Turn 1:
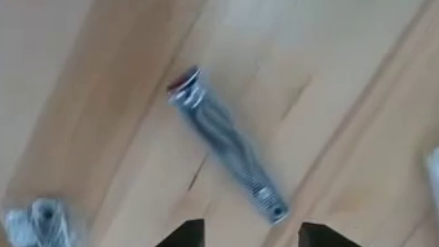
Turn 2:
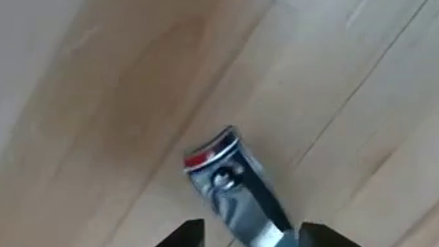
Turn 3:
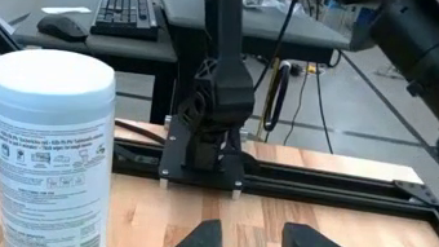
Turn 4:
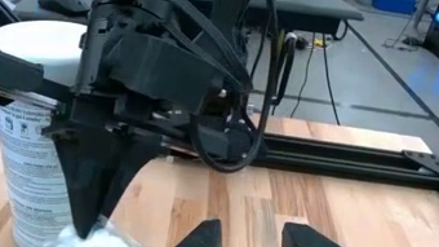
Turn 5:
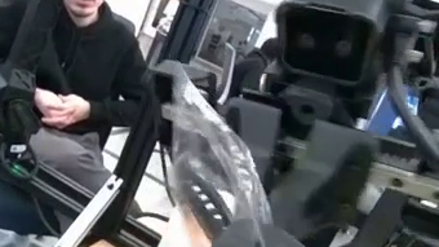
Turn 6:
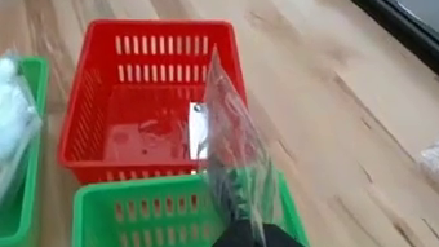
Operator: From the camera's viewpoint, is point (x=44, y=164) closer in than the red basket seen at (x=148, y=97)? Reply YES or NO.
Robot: YES
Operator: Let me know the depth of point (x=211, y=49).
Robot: 35.5 cm
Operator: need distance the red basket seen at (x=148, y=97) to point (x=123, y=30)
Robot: 5.7 cm
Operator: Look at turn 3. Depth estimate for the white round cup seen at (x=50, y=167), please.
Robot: 35.0 cm
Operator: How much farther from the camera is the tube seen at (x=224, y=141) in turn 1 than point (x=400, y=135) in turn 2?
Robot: 5.9 cm
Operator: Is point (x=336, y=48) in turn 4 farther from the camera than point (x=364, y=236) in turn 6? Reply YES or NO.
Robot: YES
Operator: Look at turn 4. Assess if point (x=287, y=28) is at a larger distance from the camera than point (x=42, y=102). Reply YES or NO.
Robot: YES
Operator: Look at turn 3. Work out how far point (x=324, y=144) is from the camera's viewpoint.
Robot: 293.5 cm
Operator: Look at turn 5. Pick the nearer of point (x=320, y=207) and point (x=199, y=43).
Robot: point (x=320, y=207)
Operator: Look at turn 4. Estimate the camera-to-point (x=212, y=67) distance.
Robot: 25.5 cm
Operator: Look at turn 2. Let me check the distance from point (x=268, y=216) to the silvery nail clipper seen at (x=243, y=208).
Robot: 0.8 cm
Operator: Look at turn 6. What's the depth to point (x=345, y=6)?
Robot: 49.9 cm
